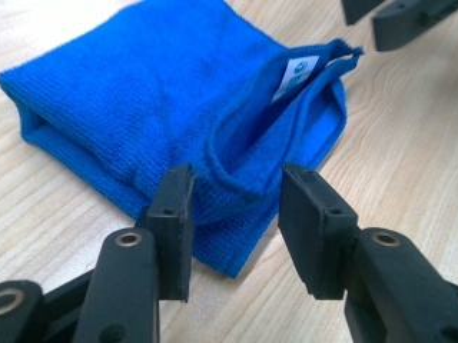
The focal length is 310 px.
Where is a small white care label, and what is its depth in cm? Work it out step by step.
Location: (299, 66)
Edge pixels: (279, 98), (306, 57)
Size in the image = √((306 - 279)² + (98 - 57)²) = 49 px
True size ≈ 2.5 cm
Depth = focal length × true size / size in the image = 310 × 2.5 / 49 = 15.8 cm
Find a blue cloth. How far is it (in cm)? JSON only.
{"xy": [145, 99], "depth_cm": 14.6}
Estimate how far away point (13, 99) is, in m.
0.140
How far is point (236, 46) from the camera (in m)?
0.192
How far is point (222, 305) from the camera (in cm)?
12.6
